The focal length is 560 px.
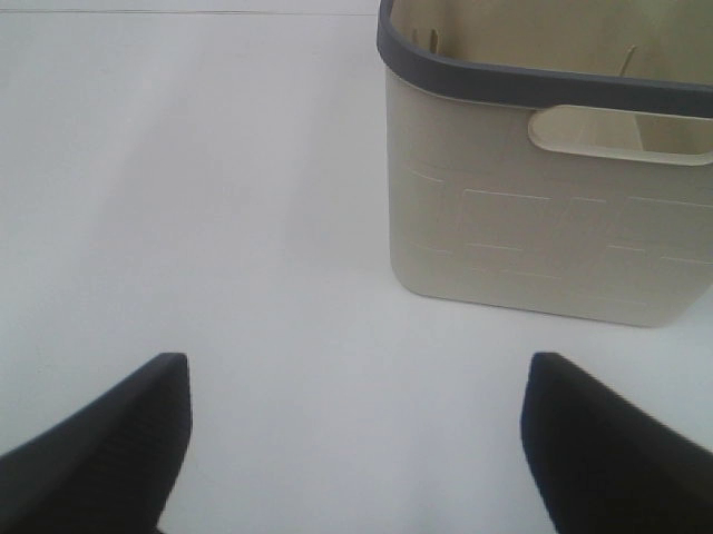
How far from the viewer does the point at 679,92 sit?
0.783 ft

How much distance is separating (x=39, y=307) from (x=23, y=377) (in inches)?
2.25

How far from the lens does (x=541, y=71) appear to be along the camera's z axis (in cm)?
24.7

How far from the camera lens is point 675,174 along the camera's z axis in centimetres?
27.7

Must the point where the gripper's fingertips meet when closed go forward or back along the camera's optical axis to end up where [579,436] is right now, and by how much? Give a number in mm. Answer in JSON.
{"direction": "back", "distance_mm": 24}

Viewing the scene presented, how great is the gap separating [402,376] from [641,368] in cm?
16.3

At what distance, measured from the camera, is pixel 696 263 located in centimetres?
33.3

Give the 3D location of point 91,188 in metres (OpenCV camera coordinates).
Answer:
(-0.234, -0.052, 0.497)

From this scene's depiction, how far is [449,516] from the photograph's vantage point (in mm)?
325

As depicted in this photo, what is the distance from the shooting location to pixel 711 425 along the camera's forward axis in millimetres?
359

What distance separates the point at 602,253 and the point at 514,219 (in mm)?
60

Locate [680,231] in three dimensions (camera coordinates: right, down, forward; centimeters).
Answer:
(17.9, -0.8, 31.2)

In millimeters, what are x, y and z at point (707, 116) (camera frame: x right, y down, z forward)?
(152, -57, 244)

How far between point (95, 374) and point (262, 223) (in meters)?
0.170

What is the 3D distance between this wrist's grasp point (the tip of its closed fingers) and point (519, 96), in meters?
0.181

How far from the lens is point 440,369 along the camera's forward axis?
38.3 centimetres

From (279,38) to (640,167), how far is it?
48.6cm

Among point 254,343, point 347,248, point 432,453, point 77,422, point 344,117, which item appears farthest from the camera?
point 344,117

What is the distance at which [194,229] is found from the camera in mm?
465

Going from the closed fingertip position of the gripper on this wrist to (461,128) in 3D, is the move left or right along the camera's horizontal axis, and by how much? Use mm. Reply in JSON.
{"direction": "right", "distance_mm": 52}

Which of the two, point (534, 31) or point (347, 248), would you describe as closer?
point (347, 248)

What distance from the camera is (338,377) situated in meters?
0.380

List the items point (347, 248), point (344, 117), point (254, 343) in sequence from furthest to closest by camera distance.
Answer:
point (344, 117), point (347, 248), point (254, 343)

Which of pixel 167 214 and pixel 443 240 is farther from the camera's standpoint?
pixel 167 214

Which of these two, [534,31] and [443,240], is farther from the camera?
[534,31]

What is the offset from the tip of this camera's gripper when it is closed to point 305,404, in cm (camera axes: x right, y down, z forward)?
(-3.4, 7.3, 24.8)

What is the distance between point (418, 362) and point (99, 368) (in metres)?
0.219
